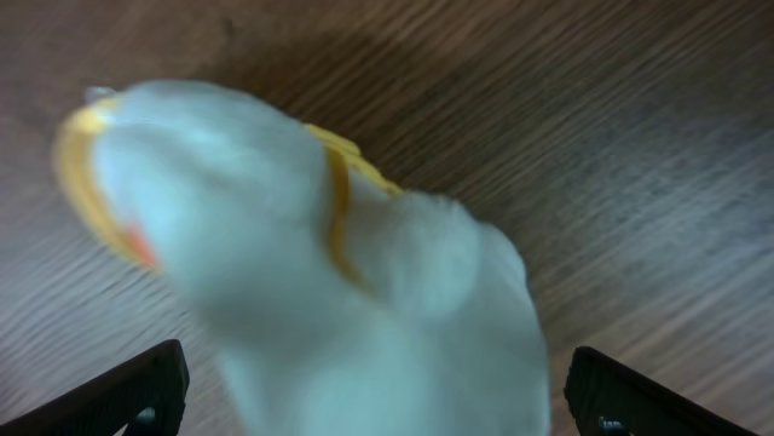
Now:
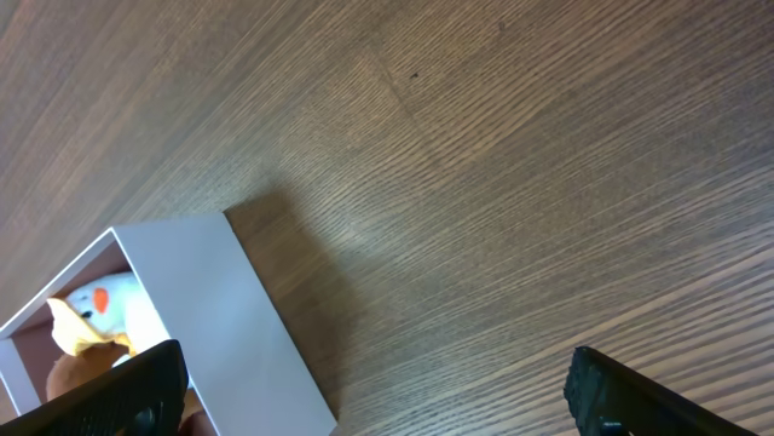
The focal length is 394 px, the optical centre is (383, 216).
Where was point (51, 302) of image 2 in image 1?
out of view
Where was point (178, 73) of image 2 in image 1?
out of view
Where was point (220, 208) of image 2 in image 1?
out of view
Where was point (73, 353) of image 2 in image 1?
out of view
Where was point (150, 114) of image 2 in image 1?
out of view
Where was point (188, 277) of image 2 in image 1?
out of view
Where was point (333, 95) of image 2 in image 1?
out of view
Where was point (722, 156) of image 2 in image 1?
[572, 232]
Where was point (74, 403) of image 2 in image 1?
on the gripper
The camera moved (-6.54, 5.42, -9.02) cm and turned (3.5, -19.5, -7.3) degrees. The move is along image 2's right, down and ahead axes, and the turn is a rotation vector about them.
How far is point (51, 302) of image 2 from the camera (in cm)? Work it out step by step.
Same point in image 1: out of view, so can't triangulate
Depth by eye ≈ 28.0 cm
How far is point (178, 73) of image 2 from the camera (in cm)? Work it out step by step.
Same point in image 1: out of view, so can't triangulate
Depth by eye ≈ 31.8 cm
